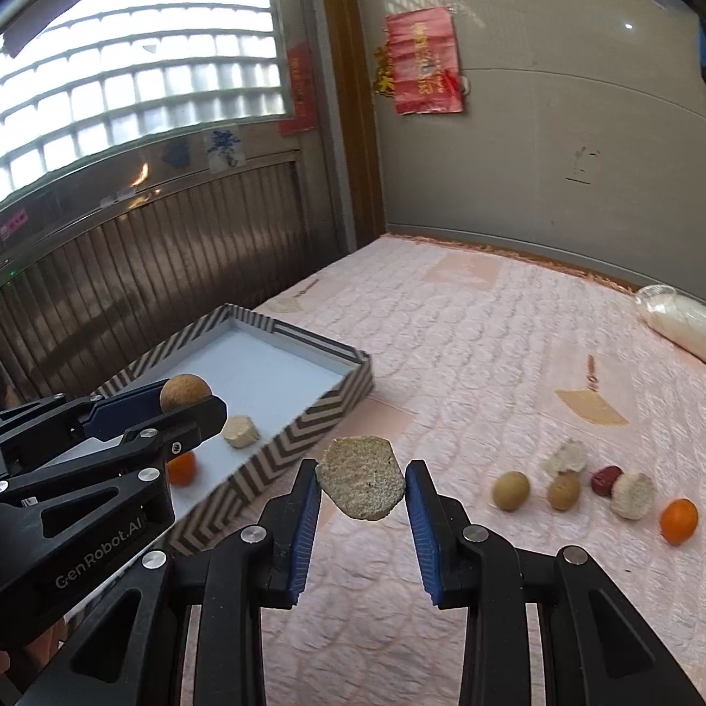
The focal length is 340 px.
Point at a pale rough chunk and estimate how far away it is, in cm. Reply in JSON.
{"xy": [358, 469], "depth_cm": 11.1}
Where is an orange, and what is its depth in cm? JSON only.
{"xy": [183, 466], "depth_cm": 21.8}
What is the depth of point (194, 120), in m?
0.362
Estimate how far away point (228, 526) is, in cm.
19.8
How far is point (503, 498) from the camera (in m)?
0.182
